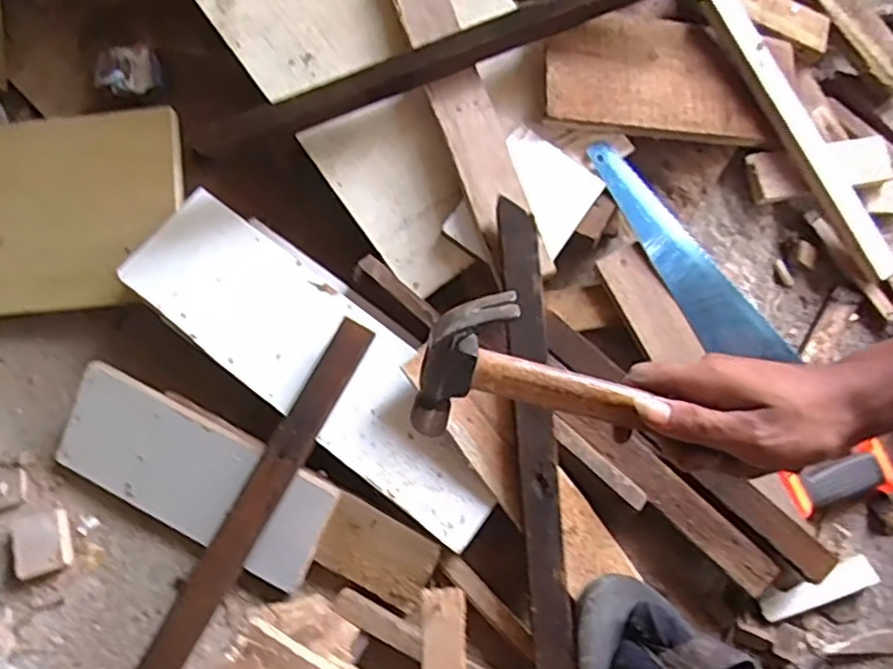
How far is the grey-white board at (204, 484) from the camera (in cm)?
61.5
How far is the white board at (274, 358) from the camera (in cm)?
61.7
